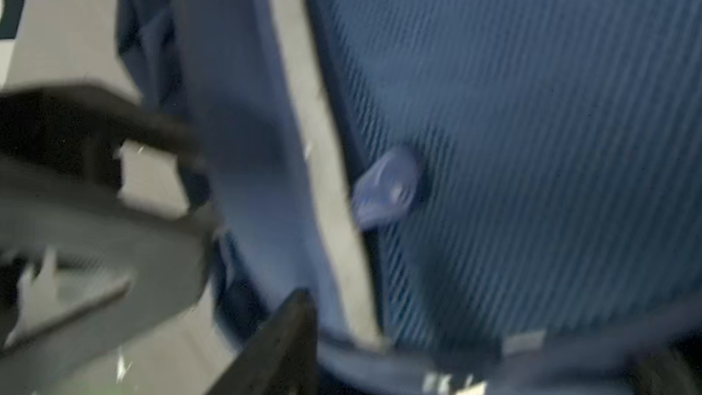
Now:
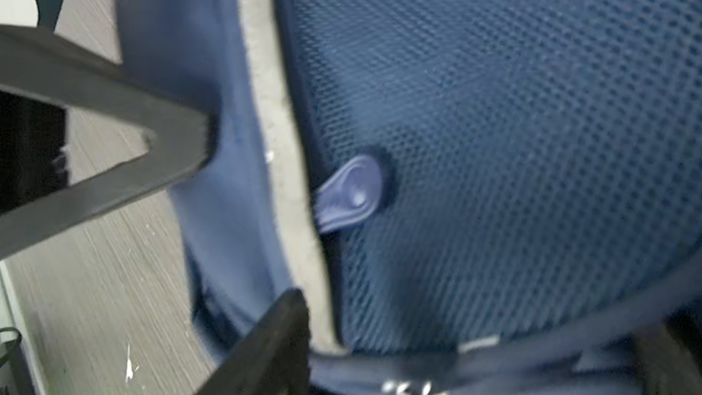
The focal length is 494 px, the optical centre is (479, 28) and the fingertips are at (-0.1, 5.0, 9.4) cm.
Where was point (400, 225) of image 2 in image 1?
[437, 222]
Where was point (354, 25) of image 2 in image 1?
[383, 19]
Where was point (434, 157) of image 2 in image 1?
[469, 154]
